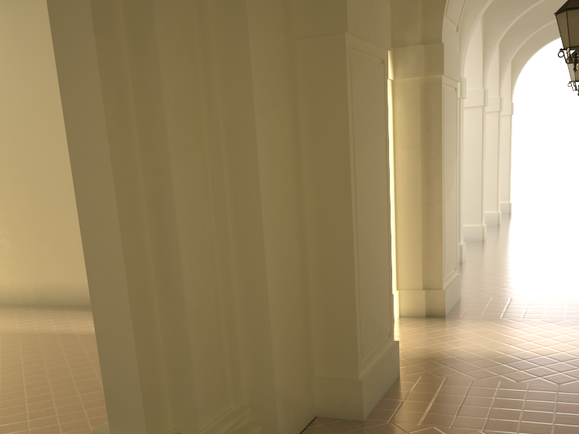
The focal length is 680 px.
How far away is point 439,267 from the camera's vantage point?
10.6 meters

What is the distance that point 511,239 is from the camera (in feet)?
62.5

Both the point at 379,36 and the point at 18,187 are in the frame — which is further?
the point at 18,187

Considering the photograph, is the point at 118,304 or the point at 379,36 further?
the point at 379,36

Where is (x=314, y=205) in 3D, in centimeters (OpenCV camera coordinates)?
(23, -10, 653)

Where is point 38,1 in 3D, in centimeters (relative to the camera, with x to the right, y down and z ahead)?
(-447, -376, 1300)

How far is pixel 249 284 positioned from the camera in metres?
5.76

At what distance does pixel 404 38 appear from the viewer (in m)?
10.5

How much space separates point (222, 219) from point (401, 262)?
5658mm

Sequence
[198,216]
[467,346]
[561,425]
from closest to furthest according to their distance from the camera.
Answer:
[198,216]
[561,425]
[467,346]

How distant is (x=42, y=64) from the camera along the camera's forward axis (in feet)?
43.1

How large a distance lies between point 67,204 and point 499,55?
14808mm

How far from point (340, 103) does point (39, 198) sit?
29.5 ft

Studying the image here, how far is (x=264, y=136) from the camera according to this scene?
18.9 ft

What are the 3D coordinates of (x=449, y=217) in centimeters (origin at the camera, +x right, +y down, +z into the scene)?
(256, 2, 1110)

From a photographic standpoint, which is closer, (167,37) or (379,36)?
(167,37)

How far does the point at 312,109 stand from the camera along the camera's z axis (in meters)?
6.45

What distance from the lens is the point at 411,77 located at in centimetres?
1044

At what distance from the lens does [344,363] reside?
6.57 meters

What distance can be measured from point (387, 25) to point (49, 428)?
545cm

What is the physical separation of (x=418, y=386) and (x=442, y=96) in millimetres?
4753

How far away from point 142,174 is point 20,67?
9384mm

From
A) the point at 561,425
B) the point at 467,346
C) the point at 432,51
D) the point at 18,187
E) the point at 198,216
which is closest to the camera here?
the point at 198,216
